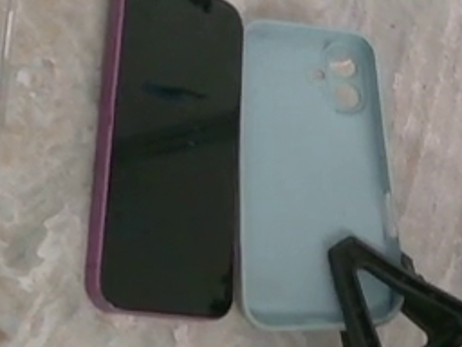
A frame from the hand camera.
(1) To bring the blue case at 320,159 to the middle of the view, should the viewport pan left or right?
Solution: right
(2) Would panning the wrist camera slightly left bring the blue case at 320,159 nearer the image centre?
Solution: no
